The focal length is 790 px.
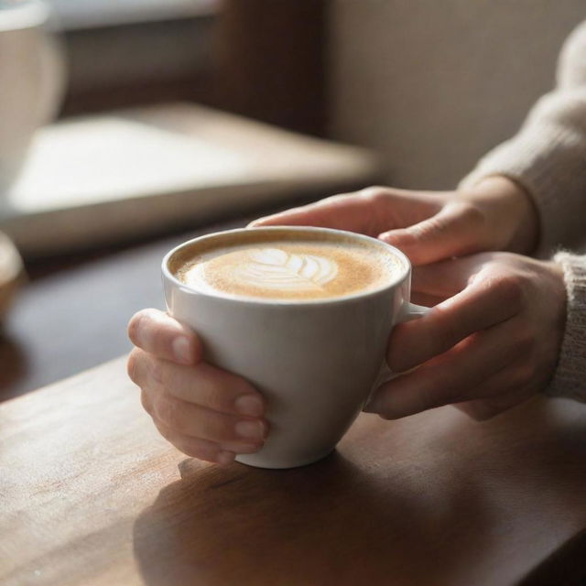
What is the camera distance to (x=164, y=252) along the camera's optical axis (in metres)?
1.01

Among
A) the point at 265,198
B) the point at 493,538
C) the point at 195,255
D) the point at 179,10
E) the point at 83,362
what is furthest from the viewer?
the point at 179,10

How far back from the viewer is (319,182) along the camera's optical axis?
50.4 inches

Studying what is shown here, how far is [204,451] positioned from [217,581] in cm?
9

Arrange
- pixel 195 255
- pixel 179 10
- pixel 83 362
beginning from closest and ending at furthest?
pixel 195 255, pixel 83 362, pixel 179 10

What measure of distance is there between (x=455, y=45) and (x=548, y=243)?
1245mm

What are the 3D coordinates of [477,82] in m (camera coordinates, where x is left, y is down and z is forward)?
(-0.44, -0.50, 1.87)

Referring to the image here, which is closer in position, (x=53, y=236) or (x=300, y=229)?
(x=300, y=229)

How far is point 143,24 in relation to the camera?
210 centimetres

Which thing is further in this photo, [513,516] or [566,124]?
[566,124]

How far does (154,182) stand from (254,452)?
0.76 metres

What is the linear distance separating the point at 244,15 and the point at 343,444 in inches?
72.6

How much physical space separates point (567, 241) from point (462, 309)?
39cm

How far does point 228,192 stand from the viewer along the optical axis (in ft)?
3.79

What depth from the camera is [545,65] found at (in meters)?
1.69

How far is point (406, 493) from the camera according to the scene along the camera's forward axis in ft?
1.54

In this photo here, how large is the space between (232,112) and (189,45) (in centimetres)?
21

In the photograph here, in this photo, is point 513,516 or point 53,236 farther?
point 53,236

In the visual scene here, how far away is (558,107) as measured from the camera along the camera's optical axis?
2.82 feet

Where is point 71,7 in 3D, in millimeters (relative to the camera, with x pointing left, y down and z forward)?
(575, -742, 2064)

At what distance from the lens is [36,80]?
1009 millimetres

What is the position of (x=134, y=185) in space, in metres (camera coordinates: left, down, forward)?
(0.23, -0.16, 1.16)

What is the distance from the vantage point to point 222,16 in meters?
2.15
